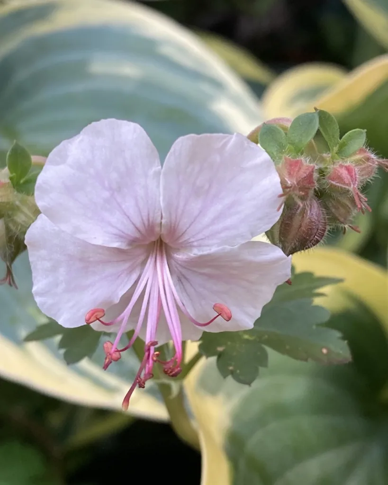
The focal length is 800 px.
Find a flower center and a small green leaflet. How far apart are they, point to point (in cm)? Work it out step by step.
Flower center: pixel (153, 307), depth: about 8.4 cm
Small green leaflet: pixel (279, 332), depth: about 9.6 cm
Offset across the image: about 1.5 cm
Depth offset = 9.6 - 8.4 = 1.2 cm
Total distance = sqrt(offset across the image^2 + depth offset^2) = sqrt(1.5^2 + 1.2^2) = 1.9 cm
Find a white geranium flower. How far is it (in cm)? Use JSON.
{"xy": [156, 238], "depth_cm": 8.5}
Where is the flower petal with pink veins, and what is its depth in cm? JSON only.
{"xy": [103, 185], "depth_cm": 7.7}
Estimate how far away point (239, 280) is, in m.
0.08
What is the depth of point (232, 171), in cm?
7.6
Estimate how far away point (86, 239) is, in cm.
7.8
